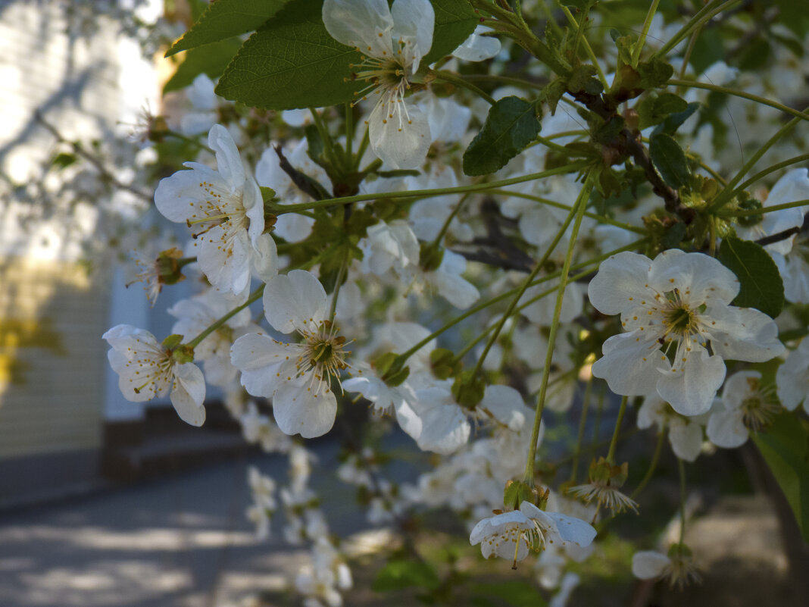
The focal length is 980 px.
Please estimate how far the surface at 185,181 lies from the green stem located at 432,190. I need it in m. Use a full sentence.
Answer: A string stretched from the surface at 185,181 to the green stem located at 432,190 would measure 0.044 m.
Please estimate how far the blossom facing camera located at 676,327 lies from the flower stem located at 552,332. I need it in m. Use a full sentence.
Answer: A string stretched from the blossom facing camera located at 676,327 to the flower stem located at 552,332 would measure 0.022 m.
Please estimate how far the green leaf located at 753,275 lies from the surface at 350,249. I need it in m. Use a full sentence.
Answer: A string stretched from the green leaf located at 753,275 to the surface at 350,249 would measure 0.071 m.
